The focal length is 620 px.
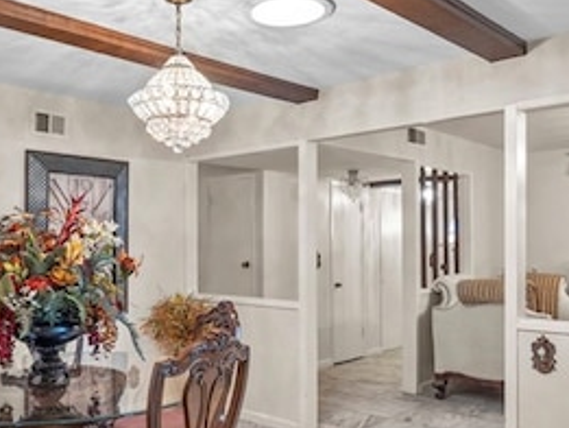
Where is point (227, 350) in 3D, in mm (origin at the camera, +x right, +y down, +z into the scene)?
(-192, 472, 2124)

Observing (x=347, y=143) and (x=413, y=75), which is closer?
(x=413, y=75)

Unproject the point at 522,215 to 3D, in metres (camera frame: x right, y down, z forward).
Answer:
(1.28, 0.01, 3.25)

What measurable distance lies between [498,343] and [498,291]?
0.43 metres

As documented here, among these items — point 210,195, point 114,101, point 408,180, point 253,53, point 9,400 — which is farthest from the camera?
point 210,195

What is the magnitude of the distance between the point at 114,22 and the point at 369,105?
1.69 metres

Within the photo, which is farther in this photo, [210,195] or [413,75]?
[210,195]

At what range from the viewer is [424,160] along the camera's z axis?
5.84m

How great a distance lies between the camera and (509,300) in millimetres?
3256

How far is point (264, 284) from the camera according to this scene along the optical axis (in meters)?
6.53

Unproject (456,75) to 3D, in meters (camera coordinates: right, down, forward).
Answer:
(0.99, -0.79, 3.50)

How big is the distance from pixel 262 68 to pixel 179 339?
1.84 meters

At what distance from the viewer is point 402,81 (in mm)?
3775

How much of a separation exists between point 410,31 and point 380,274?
4.84m

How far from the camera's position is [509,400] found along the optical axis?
3.21 meters

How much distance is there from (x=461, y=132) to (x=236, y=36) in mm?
3330

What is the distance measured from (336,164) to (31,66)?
10.4 feet

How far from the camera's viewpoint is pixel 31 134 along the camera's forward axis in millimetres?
4282

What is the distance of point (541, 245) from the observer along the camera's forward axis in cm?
694

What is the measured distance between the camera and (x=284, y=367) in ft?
14.7

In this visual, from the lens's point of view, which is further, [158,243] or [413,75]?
[158,243]

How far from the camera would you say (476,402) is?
5.04 m

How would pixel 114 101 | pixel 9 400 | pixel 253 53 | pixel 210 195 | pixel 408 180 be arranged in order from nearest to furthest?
1. pixel 9 400
2. pixel 253 53
3. pixel 114 101
4. pixel 408 180
5. pixel 210 195
